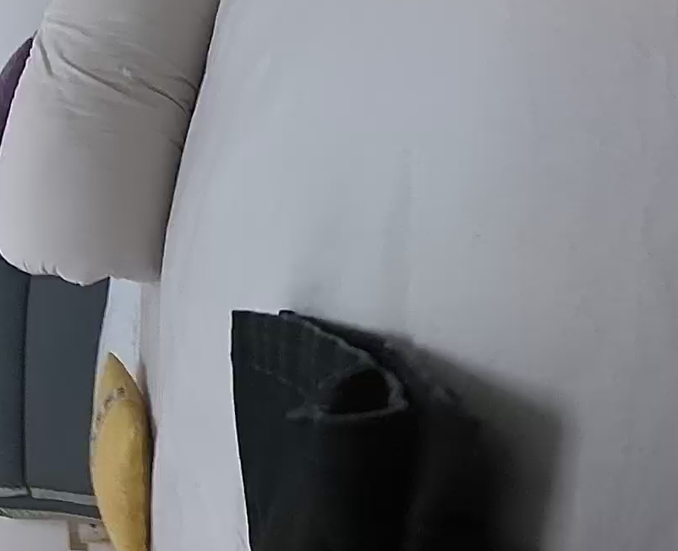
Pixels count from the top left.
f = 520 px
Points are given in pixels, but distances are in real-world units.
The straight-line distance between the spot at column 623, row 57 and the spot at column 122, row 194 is 89.5 cm.
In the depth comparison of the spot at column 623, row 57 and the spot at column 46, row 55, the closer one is the spot at column 623, row 57.
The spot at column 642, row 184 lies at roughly 9.5 cm from the camera.
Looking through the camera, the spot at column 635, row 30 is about 9.9 cm away.
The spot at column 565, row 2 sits 12.2 cm from the camera.
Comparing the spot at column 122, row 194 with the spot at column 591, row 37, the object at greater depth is the spot at column 122, row 194.
